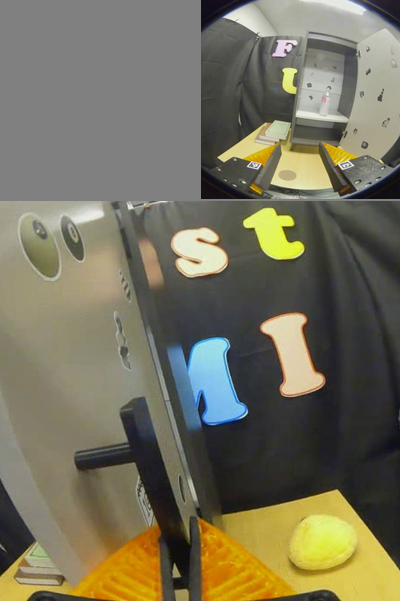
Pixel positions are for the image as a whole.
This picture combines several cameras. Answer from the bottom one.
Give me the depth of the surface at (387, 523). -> It's roughly 787 mm from the lens.
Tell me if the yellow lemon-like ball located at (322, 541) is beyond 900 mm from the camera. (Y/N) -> N
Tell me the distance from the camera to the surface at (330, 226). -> 802 mm from the camera.
